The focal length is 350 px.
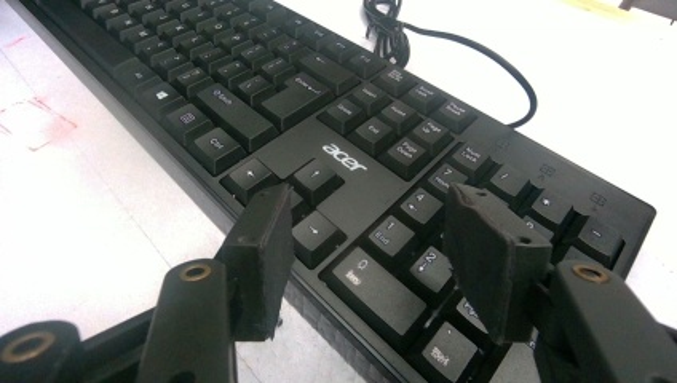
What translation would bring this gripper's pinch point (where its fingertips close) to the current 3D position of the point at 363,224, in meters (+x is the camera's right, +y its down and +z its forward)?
(0.001, 0.006, 0.023)

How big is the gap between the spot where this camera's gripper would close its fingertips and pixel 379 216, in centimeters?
2.7

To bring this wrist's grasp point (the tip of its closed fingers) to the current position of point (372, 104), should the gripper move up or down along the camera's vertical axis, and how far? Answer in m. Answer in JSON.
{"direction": "up", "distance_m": 0.049}

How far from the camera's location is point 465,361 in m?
0.104

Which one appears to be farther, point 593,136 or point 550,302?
point 593,136

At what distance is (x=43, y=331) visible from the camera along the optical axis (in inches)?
2.16

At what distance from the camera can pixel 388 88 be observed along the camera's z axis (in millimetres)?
184

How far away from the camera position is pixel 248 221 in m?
0.080

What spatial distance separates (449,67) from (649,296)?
16.8 cm

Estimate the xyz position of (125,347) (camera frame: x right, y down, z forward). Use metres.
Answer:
(-0.037, 0.027, 0.060)

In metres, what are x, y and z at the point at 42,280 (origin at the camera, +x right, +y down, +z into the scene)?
(-0.113, 0.034, 0.131)

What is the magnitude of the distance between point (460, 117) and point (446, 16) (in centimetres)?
16.5

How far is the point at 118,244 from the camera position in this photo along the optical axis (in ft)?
0.468

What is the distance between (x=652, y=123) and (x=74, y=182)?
326mm

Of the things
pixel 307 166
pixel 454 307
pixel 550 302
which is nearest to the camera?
pixel 550 302

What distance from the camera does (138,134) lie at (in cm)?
17.8

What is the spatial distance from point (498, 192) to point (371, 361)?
8.5cm

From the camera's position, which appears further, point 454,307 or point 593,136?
point 593,136

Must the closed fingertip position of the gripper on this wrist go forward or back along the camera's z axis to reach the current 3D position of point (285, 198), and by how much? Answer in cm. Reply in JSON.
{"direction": "back", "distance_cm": 2.1}

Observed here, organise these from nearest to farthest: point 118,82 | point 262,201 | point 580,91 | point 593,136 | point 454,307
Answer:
point 262,201, point 454,307, point 118,82, point 593,136, point 580,91

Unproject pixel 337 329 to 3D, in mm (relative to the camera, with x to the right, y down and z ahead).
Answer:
(0, 47, 118)

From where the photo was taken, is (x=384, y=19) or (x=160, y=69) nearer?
(x=160, y=69)

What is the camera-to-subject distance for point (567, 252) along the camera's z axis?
0.129m

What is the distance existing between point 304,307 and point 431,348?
4.6 centimetres

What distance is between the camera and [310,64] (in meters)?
0.192

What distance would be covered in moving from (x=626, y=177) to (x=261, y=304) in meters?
0.206

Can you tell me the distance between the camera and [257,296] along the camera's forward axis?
72mm
